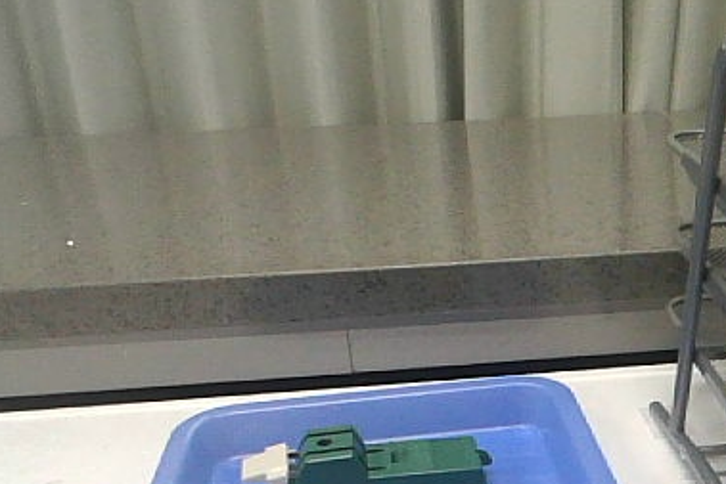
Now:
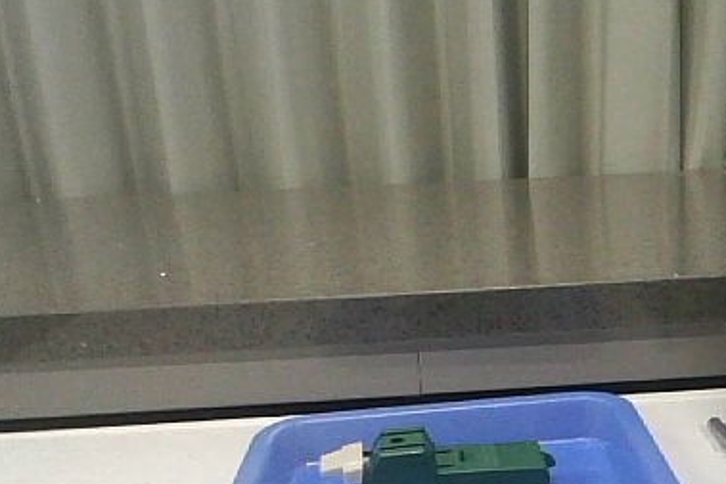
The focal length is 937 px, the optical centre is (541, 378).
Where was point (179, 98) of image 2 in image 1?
[85, 31]
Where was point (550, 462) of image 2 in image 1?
[486, 459]
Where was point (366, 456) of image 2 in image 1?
[291, 458]
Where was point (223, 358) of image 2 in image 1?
[138, 338]
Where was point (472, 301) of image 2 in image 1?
[404, 277]
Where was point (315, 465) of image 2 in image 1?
[238, 462]
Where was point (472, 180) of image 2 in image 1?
[406, 122]
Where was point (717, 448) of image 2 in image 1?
[657, 435]
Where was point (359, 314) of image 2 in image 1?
[283, 292]
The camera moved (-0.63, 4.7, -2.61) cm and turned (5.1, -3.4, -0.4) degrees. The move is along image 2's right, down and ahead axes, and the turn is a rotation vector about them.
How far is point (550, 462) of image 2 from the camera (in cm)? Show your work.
Match in image 1: (486, 459)
Lens distortion: small
With the camera's turn undone = (486, 459) rotated by (-5.1, 3.4, 0.4) degrees = (541, 544)
Parallax in y = 544 - 462 = 82 px
Pixels from centre = 544 - 378 = 166 px
Depth = (focal length × move down - pixels from centre × move ahead) / parallax = (937 × 4.7 - 166 × (-2.61)) / 82 = (4403.9 - (-433.26)) / 82 = 4837.16 / 82 = 59.0 cm
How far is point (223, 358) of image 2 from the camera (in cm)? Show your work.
Match in image 1: (138, 338)
Lens distortion: small
With the camera's turn undone = (138, 338) rotated by (-5.1, 3.4, 0.4) degrees = (202, 419)
Parallax in y = 419 - 358 = 61 px
Pixels from centre = 419 - 378 = 41 px
Depth = (focal length × move down - pixels from centre × move ahead) / parallax = (937 × 4.7 - 41 × (-2.61)) / 61 = (4403.9 - (-107.01)) / 61 = 4510.91 / 61 = 73.9 cm
